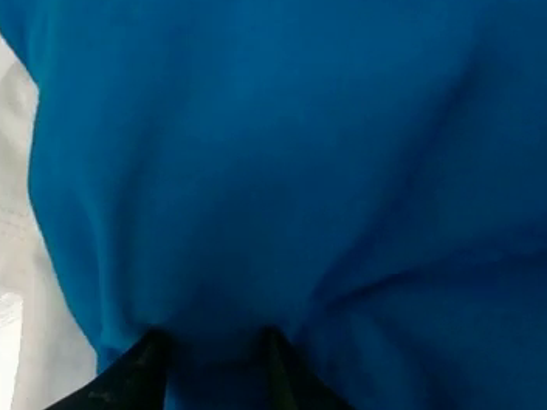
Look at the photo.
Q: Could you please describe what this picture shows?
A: The picture is a close-up of softly creased blue fabric beside a pale surface, with two dark gripper tips at the bottom edge.
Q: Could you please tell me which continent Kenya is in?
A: Kenya is in Africa.
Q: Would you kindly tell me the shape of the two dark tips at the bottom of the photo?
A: They are tapered, narrowing towards the top.
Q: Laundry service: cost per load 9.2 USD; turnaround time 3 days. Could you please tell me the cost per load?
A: 9.2 USD
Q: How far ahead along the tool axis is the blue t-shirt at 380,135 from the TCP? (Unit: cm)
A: About 1.7 centimetres along the axis.
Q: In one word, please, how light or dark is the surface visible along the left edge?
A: Pale
